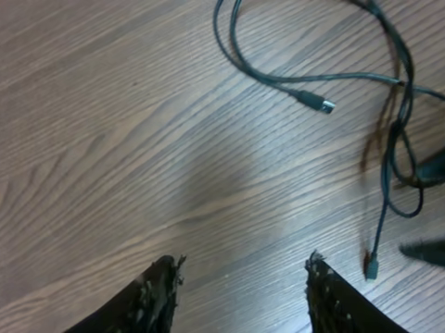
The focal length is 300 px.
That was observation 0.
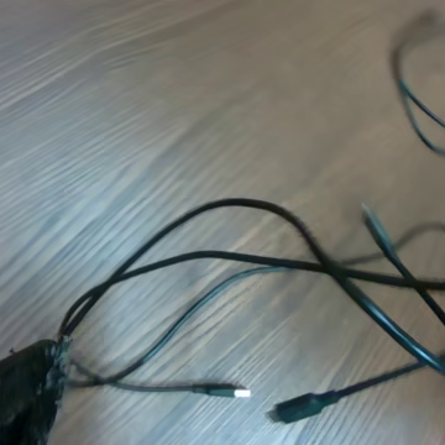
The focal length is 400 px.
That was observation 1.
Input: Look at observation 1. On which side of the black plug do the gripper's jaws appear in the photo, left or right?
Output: Left
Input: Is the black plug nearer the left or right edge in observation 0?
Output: Right
